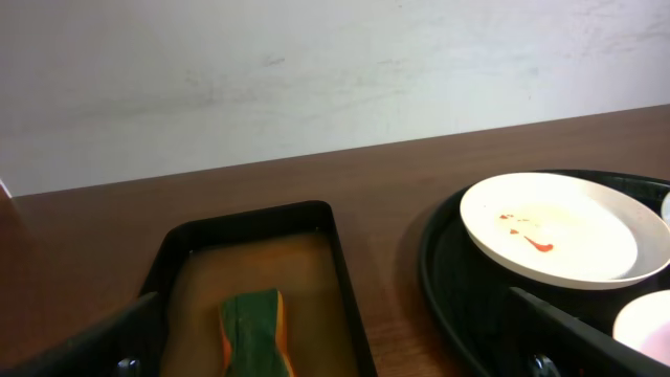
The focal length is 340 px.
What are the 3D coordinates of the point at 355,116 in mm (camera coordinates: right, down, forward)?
(34, -129, 604)

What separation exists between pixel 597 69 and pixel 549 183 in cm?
35.4

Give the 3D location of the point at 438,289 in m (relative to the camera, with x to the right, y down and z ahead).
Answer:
(0.093, 0.092, 0.311)

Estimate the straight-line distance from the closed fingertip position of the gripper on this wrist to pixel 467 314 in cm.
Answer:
23.5

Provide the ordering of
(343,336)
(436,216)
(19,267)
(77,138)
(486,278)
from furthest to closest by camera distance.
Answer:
(77,138)
(19,267)
(436,216)
(486,278)
(343,336)

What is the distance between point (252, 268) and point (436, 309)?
19.5 centimetres

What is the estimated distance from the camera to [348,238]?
402mm

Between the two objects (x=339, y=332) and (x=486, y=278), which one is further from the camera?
(x=486, y=278)

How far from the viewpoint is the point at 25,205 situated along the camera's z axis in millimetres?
571

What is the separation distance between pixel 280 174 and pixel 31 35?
0.410m

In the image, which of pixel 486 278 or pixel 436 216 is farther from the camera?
pixel 436 216

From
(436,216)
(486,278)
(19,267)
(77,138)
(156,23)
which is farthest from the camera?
(77,138)

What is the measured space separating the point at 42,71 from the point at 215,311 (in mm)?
486

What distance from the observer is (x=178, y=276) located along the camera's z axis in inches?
14.47

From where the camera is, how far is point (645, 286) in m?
0.292

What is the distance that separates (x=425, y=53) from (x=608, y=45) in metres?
0.333

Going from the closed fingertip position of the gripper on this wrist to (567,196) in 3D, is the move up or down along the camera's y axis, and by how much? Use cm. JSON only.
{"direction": "up", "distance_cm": 2.5}

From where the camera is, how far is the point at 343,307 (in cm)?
31.1

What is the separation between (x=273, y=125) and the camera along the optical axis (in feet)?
1.953

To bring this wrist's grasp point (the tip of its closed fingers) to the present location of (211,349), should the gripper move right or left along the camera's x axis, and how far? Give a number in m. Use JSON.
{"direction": "left", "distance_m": 0.104}

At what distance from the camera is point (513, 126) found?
64.6cm

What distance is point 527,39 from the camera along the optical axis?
0.571 m

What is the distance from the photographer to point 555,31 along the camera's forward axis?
0.571 meters

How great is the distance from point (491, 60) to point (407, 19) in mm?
167

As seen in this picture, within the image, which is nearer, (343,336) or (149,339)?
(149,339)

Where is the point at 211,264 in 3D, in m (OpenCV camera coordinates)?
(-0.140, 0.084, 0.382)

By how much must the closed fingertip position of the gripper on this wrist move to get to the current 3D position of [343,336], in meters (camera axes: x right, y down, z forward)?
(0.007, 0.090, 0.189)
